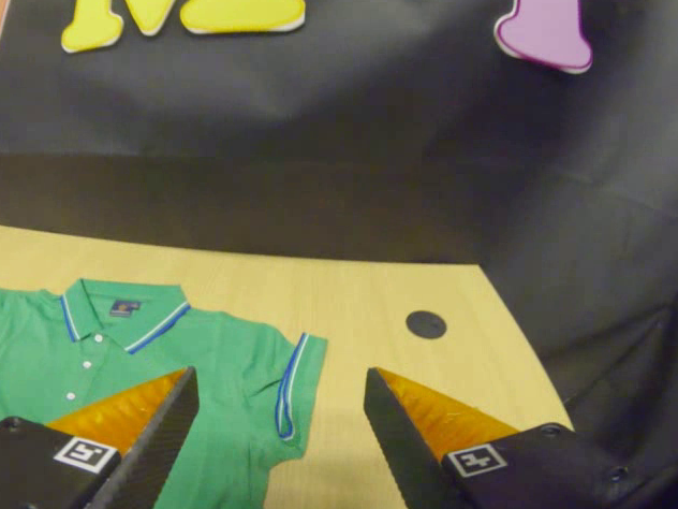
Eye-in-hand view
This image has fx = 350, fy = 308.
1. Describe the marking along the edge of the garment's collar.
Blue and white stripes
2. In terms of distance from the camera, does the spot at pixel (510,351) exceed the green polo shirt at (102,367)? Return a boolean.
True
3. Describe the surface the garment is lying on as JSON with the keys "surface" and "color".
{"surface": "wooden table", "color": "light tan"}
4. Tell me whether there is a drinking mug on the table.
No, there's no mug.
